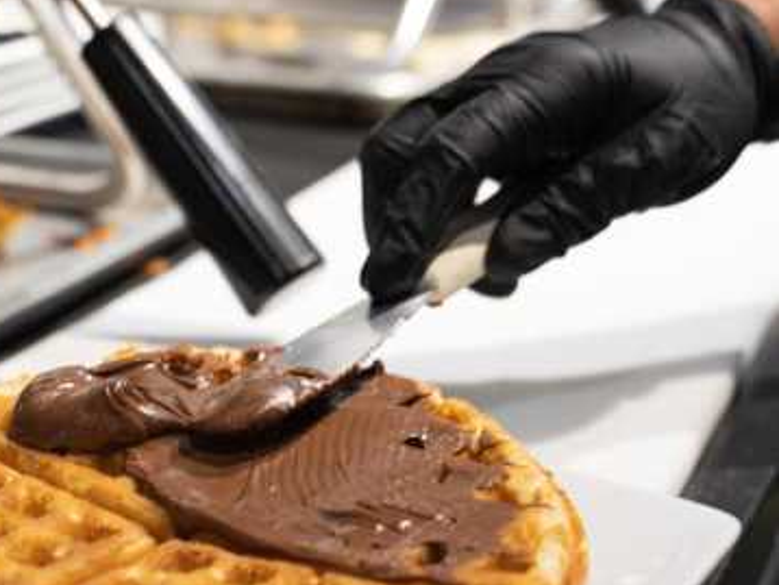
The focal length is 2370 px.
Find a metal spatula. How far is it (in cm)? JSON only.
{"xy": [384, 322], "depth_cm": 60.0}
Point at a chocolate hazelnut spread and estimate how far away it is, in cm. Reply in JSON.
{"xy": [290, 475], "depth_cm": 53.6}
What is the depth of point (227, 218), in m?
0.67
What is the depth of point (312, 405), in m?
0.56
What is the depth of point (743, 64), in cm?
71.0
